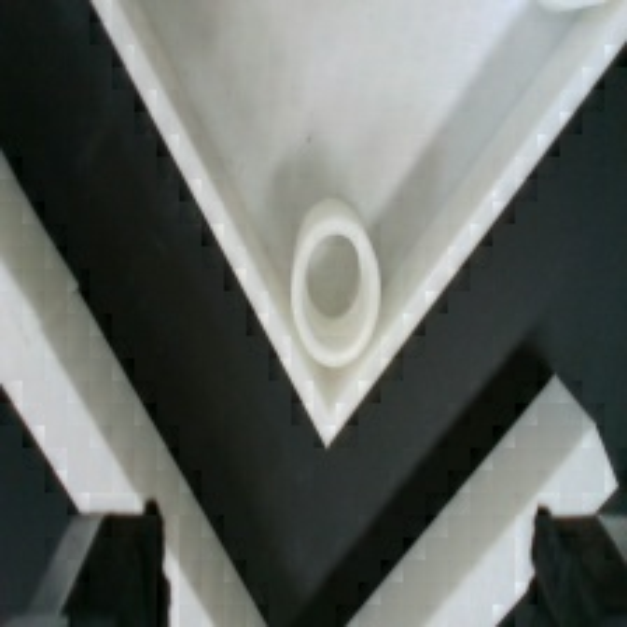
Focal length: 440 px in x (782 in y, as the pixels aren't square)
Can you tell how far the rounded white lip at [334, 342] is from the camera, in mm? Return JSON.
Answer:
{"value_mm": 196}
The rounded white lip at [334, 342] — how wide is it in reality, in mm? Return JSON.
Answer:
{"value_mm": 37}
